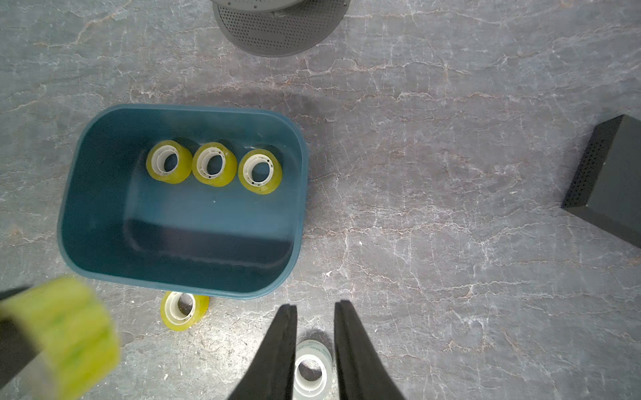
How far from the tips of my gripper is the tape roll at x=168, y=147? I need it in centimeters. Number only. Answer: 27.8
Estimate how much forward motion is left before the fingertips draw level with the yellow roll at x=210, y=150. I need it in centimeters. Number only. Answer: 19.9
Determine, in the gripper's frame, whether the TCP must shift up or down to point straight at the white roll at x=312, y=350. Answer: down
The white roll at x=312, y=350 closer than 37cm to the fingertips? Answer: Yes.
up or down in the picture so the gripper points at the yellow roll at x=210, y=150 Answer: up
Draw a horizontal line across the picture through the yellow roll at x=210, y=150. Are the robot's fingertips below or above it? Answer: Below.
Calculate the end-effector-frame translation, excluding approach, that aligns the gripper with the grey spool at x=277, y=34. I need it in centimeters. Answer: left 5.5, then up 13.3
